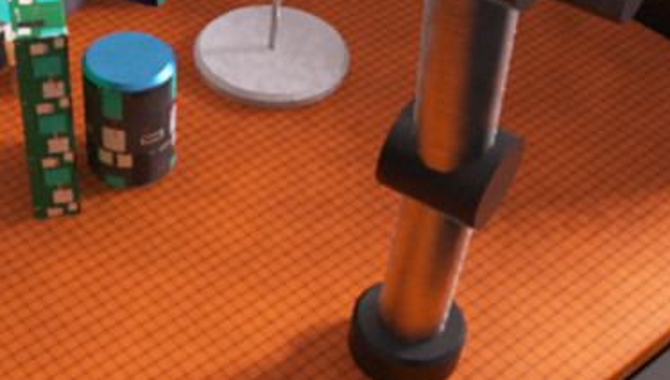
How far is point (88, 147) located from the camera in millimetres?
877

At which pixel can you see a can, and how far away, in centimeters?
[129, 108], 82.5 centimeters

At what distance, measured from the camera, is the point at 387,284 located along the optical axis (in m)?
0.74

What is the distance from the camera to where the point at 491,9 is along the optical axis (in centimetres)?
54.2

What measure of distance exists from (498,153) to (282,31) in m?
0.44

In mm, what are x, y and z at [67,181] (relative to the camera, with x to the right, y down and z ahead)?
(-208, -6, 832)

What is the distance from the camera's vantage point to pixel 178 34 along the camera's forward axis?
1.05 metres

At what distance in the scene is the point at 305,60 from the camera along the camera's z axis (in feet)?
3.31

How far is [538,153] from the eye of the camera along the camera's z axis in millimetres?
975

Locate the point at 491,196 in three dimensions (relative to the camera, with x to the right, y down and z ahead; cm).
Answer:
(9.1, 0.4, 65.9)

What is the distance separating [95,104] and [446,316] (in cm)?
30.9

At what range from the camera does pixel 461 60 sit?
570 mm

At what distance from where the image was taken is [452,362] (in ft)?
2.52
